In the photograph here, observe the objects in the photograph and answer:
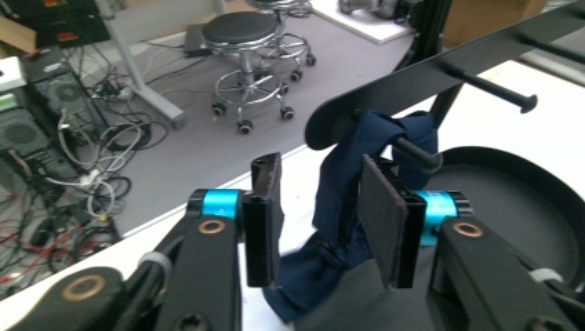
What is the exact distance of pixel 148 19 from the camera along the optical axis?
57.34 inches

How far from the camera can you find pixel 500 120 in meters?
0.404

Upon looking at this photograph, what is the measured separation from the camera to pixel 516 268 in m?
0.057

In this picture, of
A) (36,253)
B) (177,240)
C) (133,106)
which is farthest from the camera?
(133,106)

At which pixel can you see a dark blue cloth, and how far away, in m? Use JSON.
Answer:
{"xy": [338, 186], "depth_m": 0.132}

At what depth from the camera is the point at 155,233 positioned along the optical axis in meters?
0.326

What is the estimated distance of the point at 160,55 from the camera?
2.017 metres

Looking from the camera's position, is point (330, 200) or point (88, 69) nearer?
point (330, 200)

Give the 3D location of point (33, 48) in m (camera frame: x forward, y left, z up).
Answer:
(1.702, 1.482, 0.668)

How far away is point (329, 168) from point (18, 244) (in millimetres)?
1366

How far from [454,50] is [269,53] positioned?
1713mm

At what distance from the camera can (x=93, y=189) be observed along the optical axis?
3.881 ft

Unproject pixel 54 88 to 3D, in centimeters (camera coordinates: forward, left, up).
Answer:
(120.4, 96.7, 31.1)

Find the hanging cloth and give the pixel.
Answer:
(324, 221)

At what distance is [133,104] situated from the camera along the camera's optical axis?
1.608 m

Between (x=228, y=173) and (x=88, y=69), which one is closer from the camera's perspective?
(x=228, y=173)

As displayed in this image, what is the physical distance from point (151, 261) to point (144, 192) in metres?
1.273

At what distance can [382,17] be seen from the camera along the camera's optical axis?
2219 mm

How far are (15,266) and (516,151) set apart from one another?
1397 millimetres
